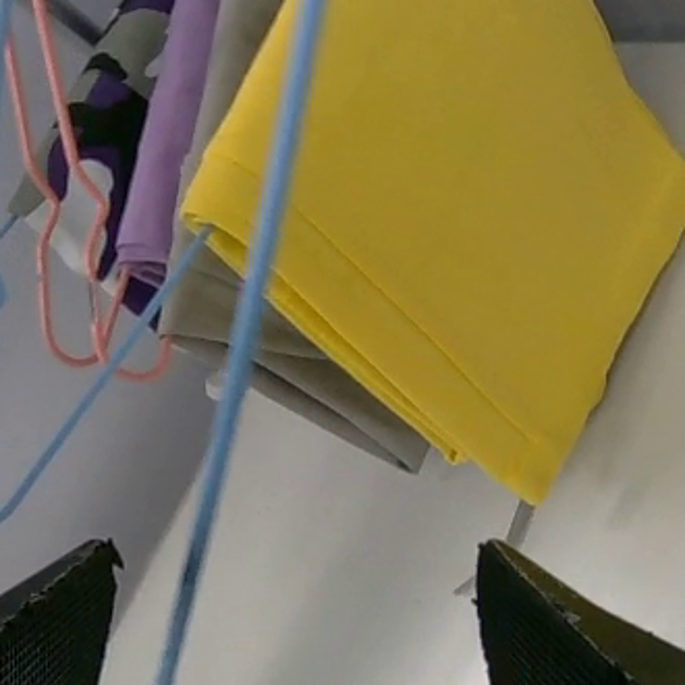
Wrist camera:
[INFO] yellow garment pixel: 457,206
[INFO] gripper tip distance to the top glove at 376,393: not in the image
